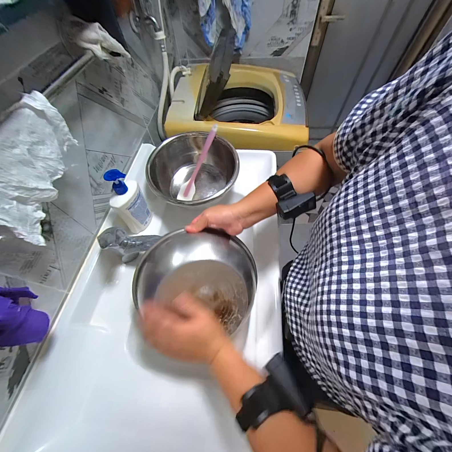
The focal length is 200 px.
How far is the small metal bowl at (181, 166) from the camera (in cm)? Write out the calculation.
Edges: (145, 169), (239, 169)
Actual span ≈ 29.8 cm
Span in the image = 239 − 145 = 94 px
Depth = focal length × actual span / span in the image = 200 × 29.8 / 94 = 63.4 cm
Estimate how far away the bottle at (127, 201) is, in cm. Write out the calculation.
Edges: (112, 168), (141, 231)
Actual span ≈ 18.3 cm
Span in the image = √((141 − 112)² + (231 − 168)²) = 69 px
Depth = focal length × actual span / span in the image = 200 × 18.3 / 69 = 53.0 cm
